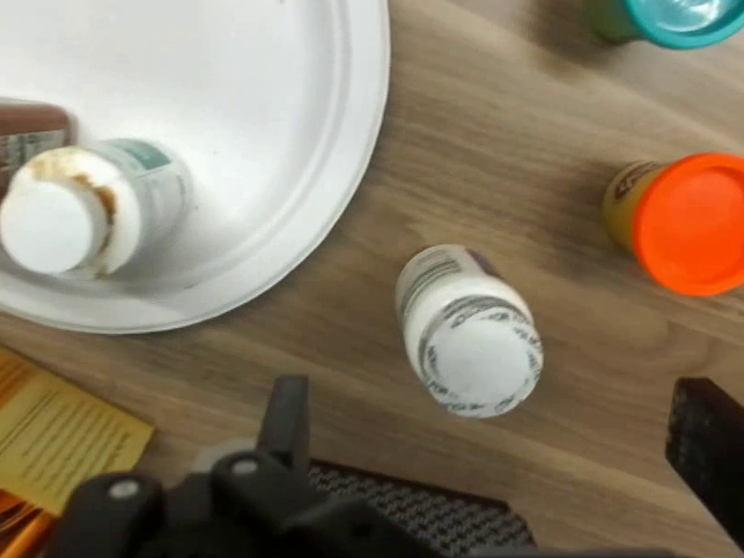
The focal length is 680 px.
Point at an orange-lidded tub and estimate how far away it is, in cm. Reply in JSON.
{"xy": [693, 224], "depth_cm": 24.2}
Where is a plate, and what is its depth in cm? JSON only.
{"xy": [250, 119], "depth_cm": 27.8}
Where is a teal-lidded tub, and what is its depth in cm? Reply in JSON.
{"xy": [684, 8], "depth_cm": 22.3}
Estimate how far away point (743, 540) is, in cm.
13.2
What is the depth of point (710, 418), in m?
0.14
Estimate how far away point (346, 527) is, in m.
0.09
